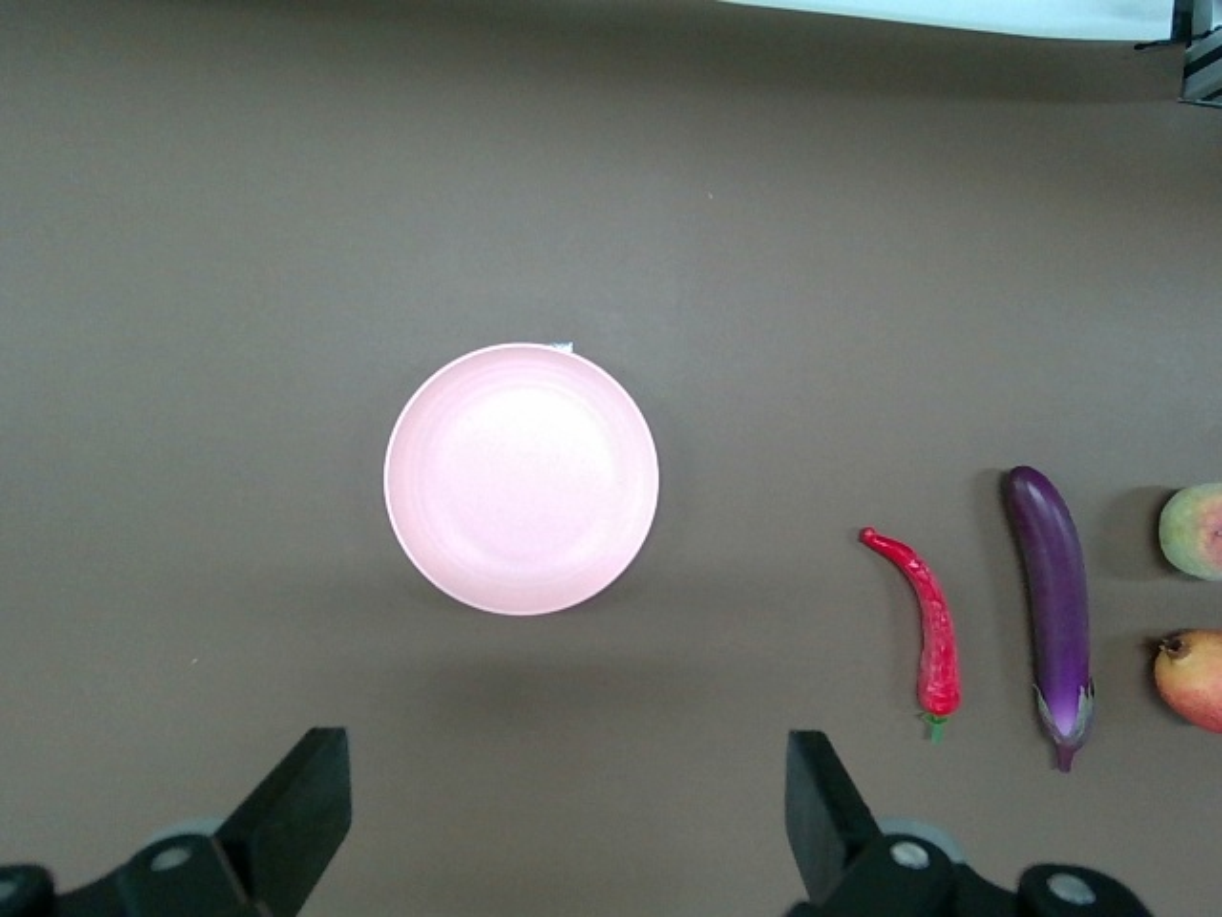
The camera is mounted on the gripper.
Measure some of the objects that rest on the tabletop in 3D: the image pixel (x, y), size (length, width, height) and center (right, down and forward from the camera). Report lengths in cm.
- pink plate: [520, 478], [19.4, 19.4, 2.3], [-6.5, 1.6, 55.4] cm
- purple eggplant: [1045, 530], [24.1, 4.7, 3.5], [35.0, 12.5, 58.2] cm
- red chili pepper: [938, 671], [18.0, 4.3, 1.9], [24.7, 13.5, 58.3] cm

